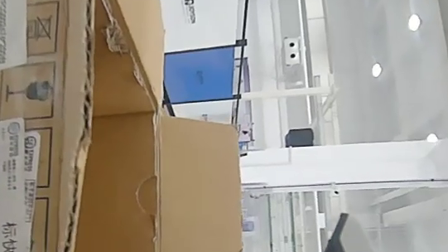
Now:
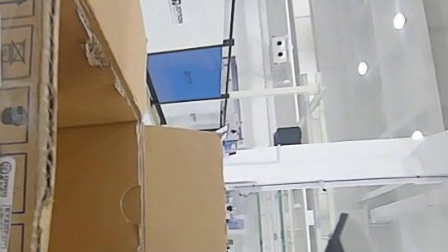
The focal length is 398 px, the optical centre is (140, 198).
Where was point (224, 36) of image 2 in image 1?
[236, 36]
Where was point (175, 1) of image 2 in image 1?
[188, 1]
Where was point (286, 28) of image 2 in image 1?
[298, 30]
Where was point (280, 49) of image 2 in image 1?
[292, 50]
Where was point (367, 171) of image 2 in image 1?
[380, 173]
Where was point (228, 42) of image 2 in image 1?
[241, 43]
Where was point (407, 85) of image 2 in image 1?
[421, 87]
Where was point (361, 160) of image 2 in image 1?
[374, 162]
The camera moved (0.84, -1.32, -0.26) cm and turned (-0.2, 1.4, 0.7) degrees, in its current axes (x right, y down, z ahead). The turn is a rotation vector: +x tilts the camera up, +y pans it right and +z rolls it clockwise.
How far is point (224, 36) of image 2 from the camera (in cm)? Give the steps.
In image 1: (236, 36)
Lens distortion: small
With the camera's turn undone = (236, 36) rotated by (0.2, -1.4, -0.7) degrees = (224, 34)
Parallax in y = 34 - 36 = -2 px, too small to triangulate
Depth by eye ≈ 395.9 cm
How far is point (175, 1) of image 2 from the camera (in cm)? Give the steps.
In image 1: (188, 1)
Lens distortion: small
With the camera's turn undone = (188, 1) rotated by (0.2, -1.4, -0.7) degrees = (176, -1)
Parallax in y = -1 - 1 = -2 px, too small to triangulate
Depth by eye ≈ 349.2 cm
